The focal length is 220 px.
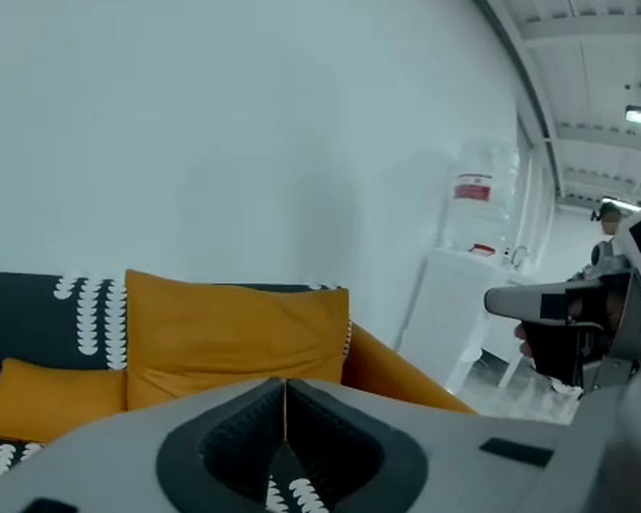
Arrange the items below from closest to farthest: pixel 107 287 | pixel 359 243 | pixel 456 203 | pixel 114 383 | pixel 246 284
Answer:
pixel 114 383 < pixel 107 287 < pixel 246 284 < pixel 359 243 < pixel 456 203

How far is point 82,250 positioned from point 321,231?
65.7 cm

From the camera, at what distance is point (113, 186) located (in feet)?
1.18

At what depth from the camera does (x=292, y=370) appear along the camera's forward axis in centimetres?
43.9

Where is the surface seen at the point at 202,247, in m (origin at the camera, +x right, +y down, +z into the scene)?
(-0.297, -0.025, 0.509)

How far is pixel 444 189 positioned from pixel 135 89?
1169 millimetres

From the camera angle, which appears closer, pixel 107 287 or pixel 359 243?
pixel 107 287

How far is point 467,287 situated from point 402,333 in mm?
414

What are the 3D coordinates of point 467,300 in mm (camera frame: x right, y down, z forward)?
(575, 160, 792)

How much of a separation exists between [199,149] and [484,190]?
98.6cm

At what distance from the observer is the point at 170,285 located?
38.0 centimetres

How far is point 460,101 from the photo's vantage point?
94.7cm

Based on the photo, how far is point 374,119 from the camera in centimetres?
69.4

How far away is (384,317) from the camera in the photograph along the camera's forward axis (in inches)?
37.87

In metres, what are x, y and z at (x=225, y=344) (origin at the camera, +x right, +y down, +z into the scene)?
(-0.179, 0.169, 0.379)

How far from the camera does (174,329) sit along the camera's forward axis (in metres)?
0.34

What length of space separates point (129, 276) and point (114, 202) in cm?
19.5

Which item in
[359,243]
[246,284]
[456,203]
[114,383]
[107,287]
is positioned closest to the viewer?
[114,383]

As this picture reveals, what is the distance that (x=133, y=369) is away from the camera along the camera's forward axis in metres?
0.30

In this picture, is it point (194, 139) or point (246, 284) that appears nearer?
point (194, 139)

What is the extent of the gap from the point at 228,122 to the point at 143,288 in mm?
432

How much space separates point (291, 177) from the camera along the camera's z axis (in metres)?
0.59

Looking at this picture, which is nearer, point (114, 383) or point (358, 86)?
point (114, 383)
